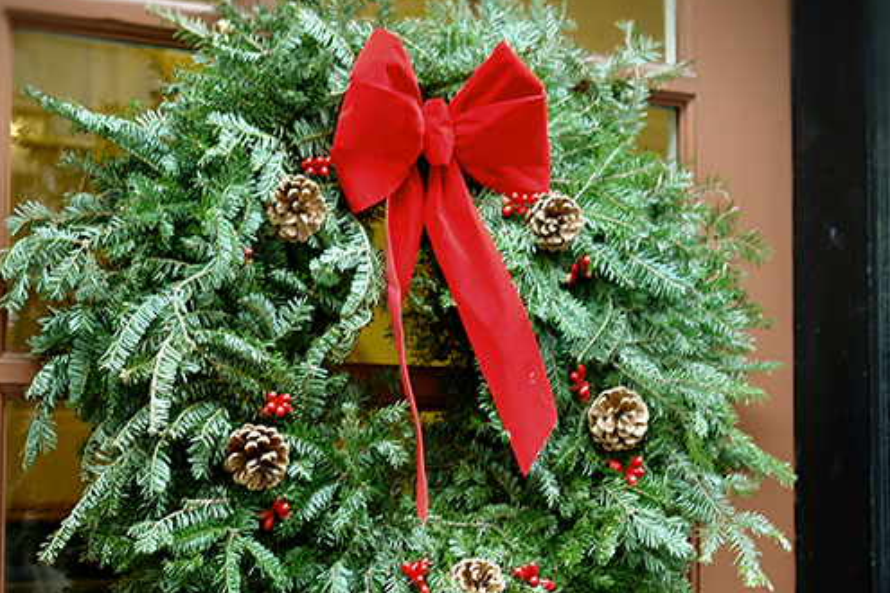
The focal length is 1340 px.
[request] Planning a pinch grasp on the pine cone @ [617, 419]: how wide is it?
(a) 1.2 inches (b) 3.3 inches (c) 5.5 inches (d) 2.0 inches
[reply] (d) 2.0 inches
[request] With the gripper opened to 13 inches, will the red velvet bow fit between the fingers?
(a) No (b) Yes
[reply] (b) Yes
[request] What's the overall length of the red velvet bow?
(a) 44.0 inches (b) 24.2 inches (c) 7.3 inches (d) 13.3 inches
[reply] (d) 13.3 inches
[request] Compute the real length of the red ribbon tail @ [396, 288].
(a) 10.0 inches (b) 16.1 inches (c) 6.2 inches
[reply] (a) 10.0 inches
[request] depth from camera for the red ribbon tail @ [396, 288]
(a) 18.6 inches (b) 4.3 inches (c) 39.0 inches (d) 8.9 inches
[reply] (c) 39.0 inches
